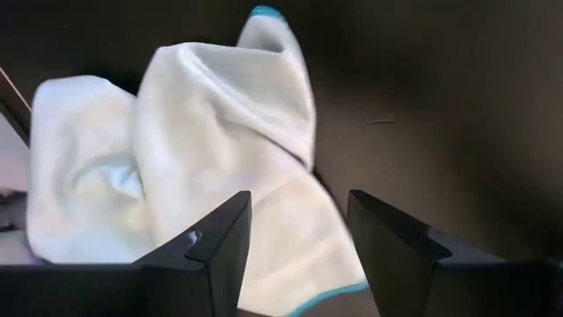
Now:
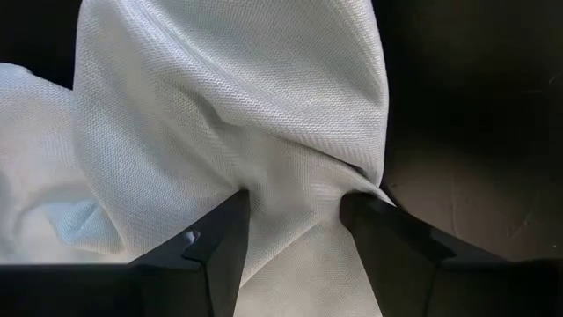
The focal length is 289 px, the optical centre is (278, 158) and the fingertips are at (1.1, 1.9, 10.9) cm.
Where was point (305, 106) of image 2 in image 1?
[272, 117]
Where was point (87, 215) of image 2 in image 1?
[128, 175]
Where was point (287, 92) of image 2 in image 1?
[263, 108]
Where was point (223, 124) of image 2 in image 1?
[226, 121]
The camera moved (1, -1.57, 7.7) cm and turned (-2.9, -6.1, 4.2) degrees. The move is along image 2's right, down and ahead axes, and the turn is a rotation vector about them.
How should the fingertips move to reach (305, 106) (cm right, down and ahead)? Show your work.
In image 1: (272, 117)
Lens distortion: small
With the camera's turn undone = (272, 117) rotated by (2.9, 6.1, -4.2) degrees = (299, 101)
Disparity in x = 299 - 305 = -6 px, too small to triangulate
Estimated depth ≈ 8.9 cm
Right of the camera = (x - centre x) * depth / focal length = (305 - 278) * 8.9 / 289 = 0.8 cm
Down from the camera = (y - centre y) * depth / focal length = (106 - 158) * 8.9 / 289 = -1.6 cm
From the fingertips = (right, down, depth) - fingertips = (0.8, -1.6, 8.9) - (1.1, 1.9, 10.9) = (-0.3, -3.5, -2.0) cm
Between the fingers? no
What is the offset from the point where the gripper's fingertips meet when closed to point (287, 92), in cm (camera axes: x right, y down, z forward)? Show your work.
In image 1: (263, 108)
Lens distortion: small
With the camera's turn undone = (263, 108) rotated by (2.9, 6.1, -4.2) degrees = (290, 93)
Disparity in x = 290 - 287 = 3 px, too small to triangulate
Estimated depth ≈ 9.0 cm
Right of the camera = (x - centre x) * depth / focal length = (287 - 278) * 9.0 / 289 = 0.3 cm
Down from the camera = (y - centre y) * depth / focal length = (92 - 158) * 9.0 / 289 = -2.1 cm
From the fingertips = (right, down, depth) - fingertips = (0.3, -2.1, 9.0) - (1.1, 1.9, 10.9) = (-0.8, -4.0, -1.9) cm
Between the fingers? no
